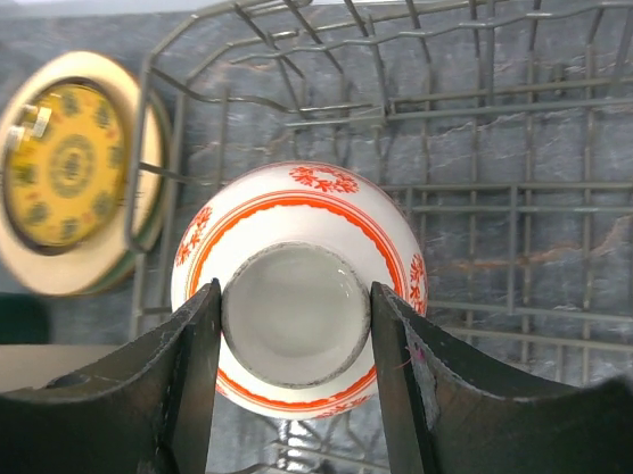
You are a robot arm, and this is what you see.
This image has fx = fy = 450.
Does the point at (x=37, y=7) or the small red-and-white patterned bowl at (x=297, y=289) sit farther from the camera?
point at (x=37, y=7)
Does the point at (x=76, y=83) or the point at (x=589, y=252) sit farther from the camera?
point at (x=76, y=83)
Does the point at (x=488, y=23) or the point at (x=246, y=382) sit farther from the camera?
point at (x=488, y=23)
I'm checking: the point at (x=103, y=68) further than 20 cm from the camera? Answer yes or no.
Yes.
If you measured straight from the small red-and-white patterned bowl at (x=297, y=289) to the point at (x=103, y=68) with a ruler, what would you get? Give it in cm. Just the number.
30.6
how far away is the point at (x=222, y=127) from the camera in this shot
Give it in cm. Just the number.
34.3
